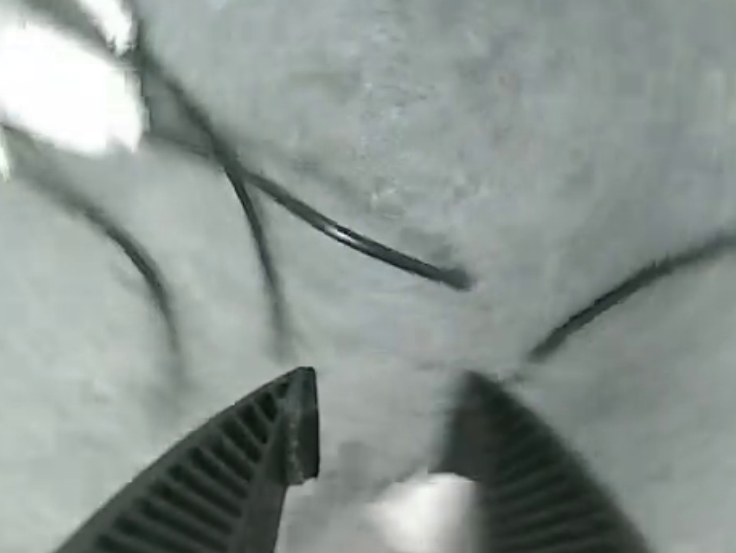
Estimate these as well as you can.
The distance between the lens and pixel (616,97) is 0.241 m.
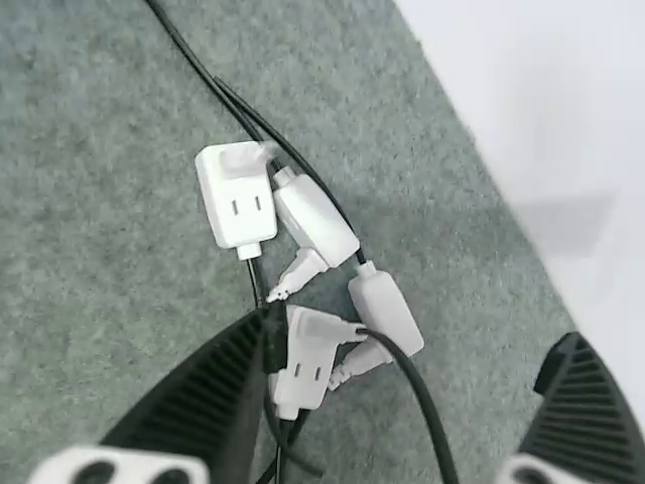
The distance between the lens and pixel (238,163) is 0.221 m.
